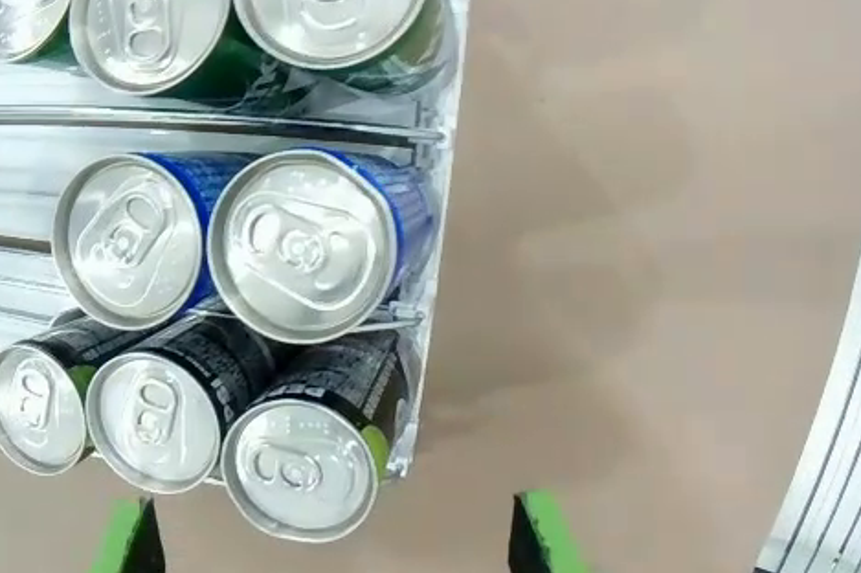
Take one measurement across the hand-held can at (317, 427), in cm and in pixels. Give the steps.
Physical size ≈ 4.7 cm
Edge pixels: (255, 402), (388, 455)
Size in the image = √((388 - 255)² + (455 - 402)²) = 143 px
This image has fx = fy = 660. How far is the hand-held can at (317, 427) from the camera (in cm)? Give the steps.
Depth = focal length · physical size / size in the image = 660 · 4.7 / 143 = 21.7 cm
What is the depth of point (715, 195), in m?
0.27
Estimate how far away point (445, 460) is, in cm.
33.1
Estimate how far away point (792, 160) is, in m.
0.26
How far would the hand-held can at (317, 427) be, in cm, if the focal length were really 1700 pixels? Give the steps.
Depth = focal length · physical size / size in the image = 1700 · 4.7 / 143 = 55.9 cm
